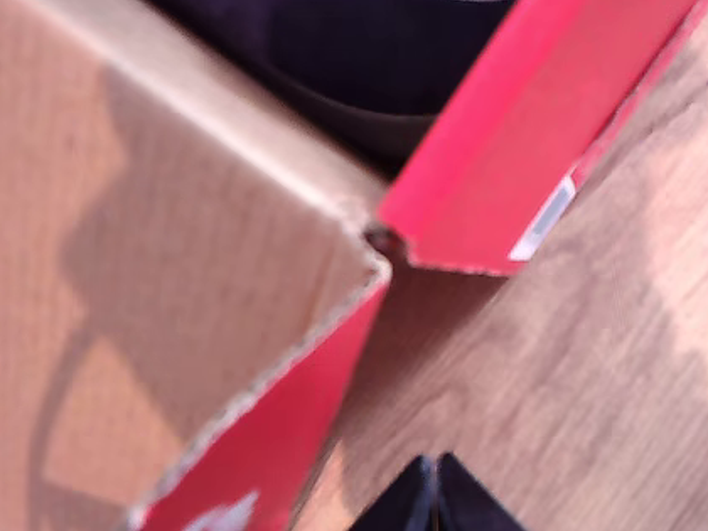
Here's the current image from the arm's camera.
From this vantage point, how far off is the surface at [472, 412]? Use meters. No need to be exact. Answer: 0.20 m
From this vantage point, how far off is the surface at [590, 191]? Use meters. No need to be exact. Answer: 0.19 m
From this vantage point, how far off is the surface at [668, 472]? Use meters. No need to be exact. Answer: 0.18 m
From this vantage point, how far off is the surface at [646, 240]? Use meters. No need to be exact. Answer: 0.18 m
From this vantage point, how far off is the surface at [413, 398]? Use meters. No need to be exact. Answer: 0.20 m
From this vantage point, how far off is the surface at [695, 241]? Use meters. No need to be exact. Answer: 0.18 m
